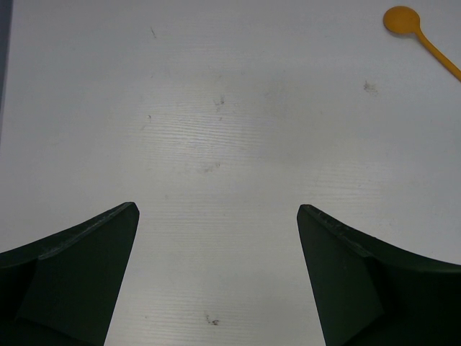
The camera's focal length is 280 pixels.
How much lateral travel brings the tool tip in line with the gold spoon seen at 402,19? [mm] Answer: right by 233 millimeters
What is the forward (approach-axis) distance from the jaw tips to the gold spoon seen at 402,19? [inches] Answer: approximately 12.2 inches
